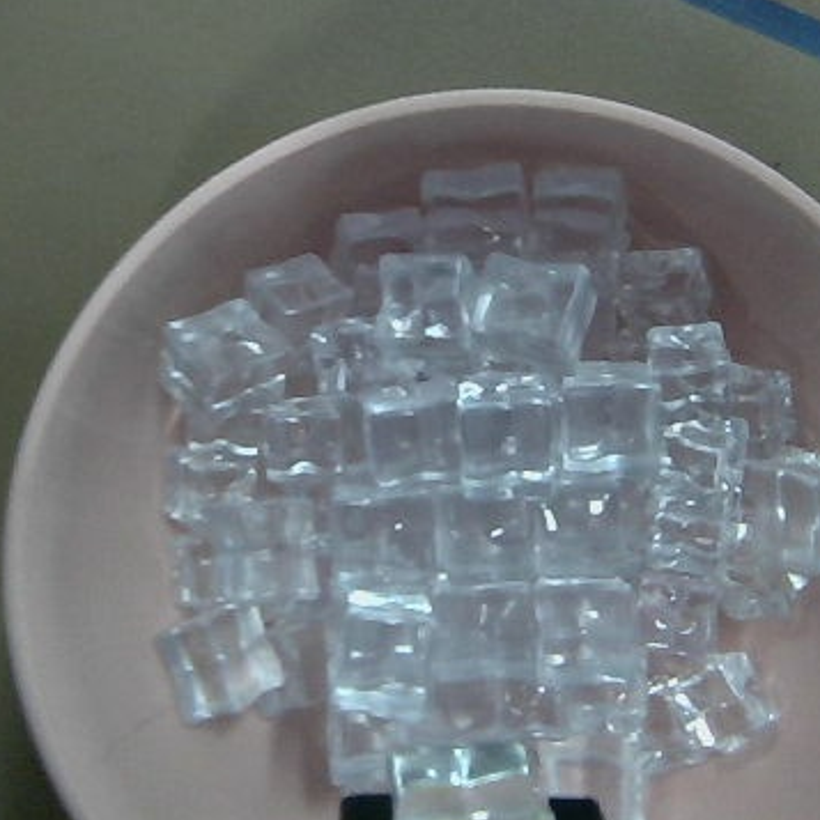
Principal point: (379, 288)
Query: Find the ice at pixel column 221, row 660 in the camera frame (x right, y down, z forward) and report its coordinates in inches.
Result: (-1.6, 3.7, 10.6)
